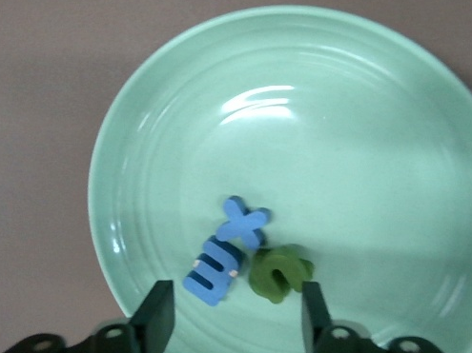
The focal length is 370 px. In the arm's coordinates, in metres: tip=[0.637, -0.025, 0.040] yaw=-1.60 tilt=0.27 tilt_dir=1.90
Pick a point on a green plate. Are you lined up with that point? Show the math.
Green plate: pixel (310, 112)
Spot straight below the gripper: (251, 286)
Offset right in the picture ≈ 0.028 m
Offset up in the picture ≈ 0.087 m
Picture right, in the arm's axes = (cos(yaw), sin(yaw)) = (cos(-1.60), sin(-1.60)) = (-0.029, -1.000)
Picture up, in the arm's axes = (-sin(yaw), cos(yaw)) = (1.000, -0.029)
Move = offset right · picture right + offset up · picture up = 0.028 · (-0.029, -1.000) + 0.087 · (1.000, -0.029) = (0.086, -0.031) m
Goal = tip + move = (0.637, -0.025) + (0.086, -0.031) = (0.723, -0.056) m
Distance to move = √(0.086² + (-0.031)²) = 0.091 m
Lined up (within 0.02 m)? 0.091 ≥ 0.02, so no
